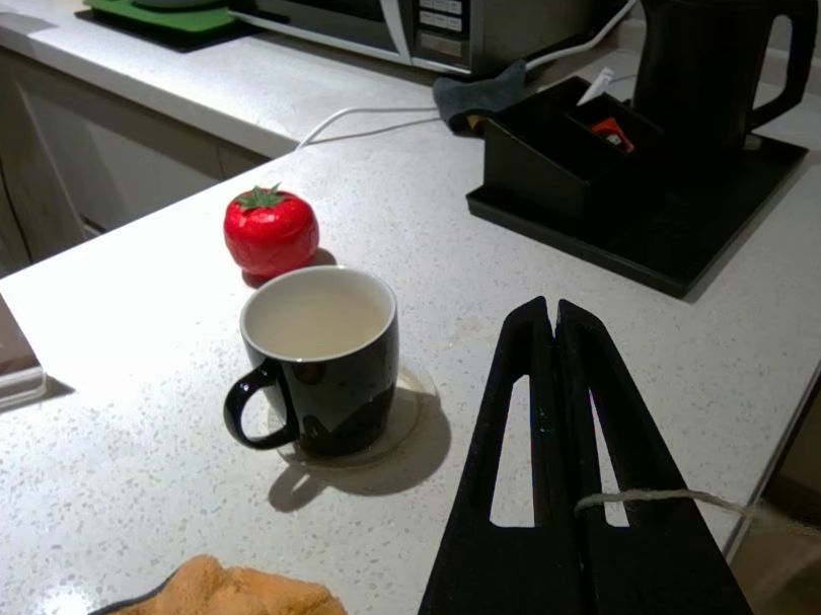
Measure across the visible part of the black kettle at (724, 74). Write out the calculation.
Physical span ≈ 19.1 cm
Endpoints: (638, 74), (808, 74)
Span in pixels = 808 − 638 = 170 px
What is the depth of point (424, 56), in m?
0.893
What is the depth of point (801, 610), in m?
1.205
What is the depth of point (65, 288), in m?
0.570
